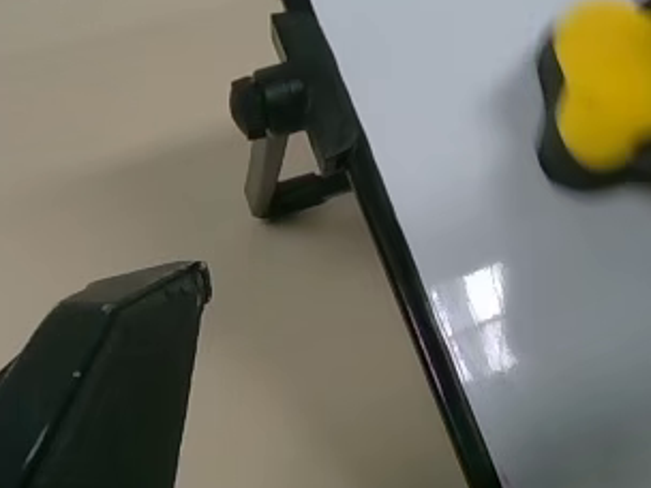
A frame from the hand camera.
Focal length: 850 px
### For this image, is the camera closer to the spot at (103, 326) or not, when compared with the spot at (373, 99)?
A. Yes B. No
A. Yes

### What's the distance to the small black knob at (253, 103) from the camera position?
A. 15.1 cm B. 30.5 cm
A. 15.1 cm

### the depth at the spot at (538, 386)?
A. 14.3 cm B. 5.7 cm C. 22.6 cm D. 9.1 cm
A. 14.3 cm

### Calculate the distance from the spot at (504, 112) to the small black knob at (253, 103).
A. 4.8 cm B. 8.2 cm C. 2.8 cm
A. 4.8 cm

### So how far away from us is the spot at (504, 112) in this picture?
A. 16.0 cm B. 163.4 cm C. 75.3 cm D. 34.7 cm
A. 16.0 cm

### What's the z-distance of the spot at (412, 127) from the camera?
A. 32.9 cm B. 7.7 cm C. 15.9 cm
C. 15.9 cm

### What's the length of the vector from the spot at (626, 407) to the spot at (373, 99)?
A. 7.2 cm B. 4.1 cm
A. 7.2 cm

